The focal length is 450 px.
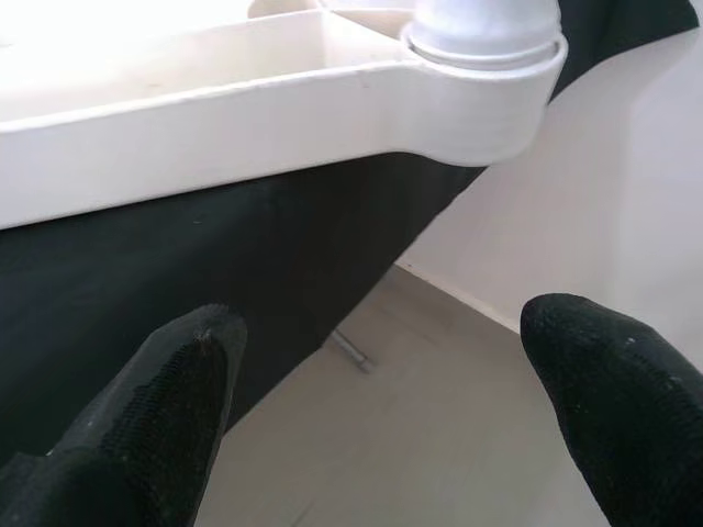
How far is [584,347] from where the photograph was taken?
0.08m

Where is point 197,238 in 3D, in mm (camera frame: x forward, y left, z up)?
(175, 61, 10)

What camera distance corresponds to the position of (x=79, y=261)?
0.17 meters

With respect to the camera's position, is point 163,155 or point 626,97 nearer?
point 163,155

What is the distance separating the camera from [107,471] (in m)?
0.06

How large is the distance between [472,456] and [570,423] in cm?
79.2

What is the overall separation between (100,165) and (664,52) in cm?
56.5

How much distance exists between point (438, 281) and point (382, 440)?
33.8 centimetres

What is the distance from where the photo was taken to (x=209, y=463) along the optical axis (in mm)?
78

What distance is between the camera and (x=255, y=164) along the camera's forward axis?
0.18m

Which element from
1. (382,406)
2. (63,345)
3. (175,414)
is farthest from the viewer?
(382,406)

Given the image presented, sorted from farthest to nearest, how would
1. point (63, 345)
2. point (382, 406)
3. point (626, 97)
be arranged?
1. point (382, 406)
2. point (626, 97)
3. point (63, 345)

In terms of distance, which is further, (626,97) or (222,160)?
(626,97)

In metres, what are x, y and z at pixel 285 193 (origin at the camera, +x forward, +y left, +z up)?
(0.188, 0.029, 0.030)

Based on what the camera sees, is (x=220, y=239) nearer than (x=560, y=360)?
No

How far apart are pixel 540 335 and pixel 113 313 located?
0.446 ft

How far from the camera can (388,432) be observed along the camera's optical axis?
0.81 m

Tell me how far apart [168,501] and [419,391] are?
0.83 meters

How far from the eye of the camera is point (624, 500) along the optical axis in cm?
6.9

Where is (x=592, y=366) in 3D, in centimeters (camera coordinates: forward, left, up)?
(7.7, -4.1, -1.8)

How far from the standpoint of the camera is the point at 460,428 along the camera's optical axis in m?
0.81

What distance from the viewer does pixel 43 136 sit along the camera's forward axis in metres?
0.16
